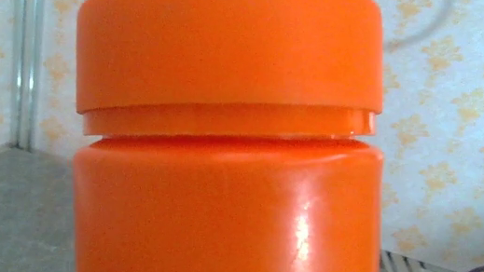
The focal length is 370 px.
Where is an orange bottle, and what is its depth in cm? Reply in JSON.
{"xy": [228, 185], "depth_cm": 4.7}
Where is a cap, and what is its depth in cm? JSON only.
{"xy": [219, 50], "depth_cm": 4.7}
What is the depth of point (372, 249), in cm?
6.1
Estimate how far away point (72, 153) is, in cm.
74.2
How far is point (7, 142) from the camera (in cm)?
72.5
